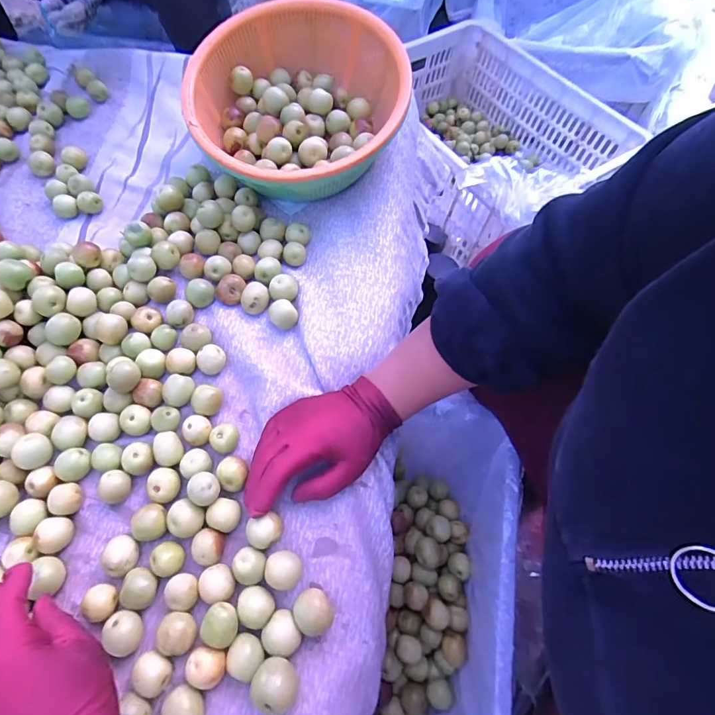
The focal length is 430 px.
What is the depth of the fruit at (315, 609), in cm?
34.2
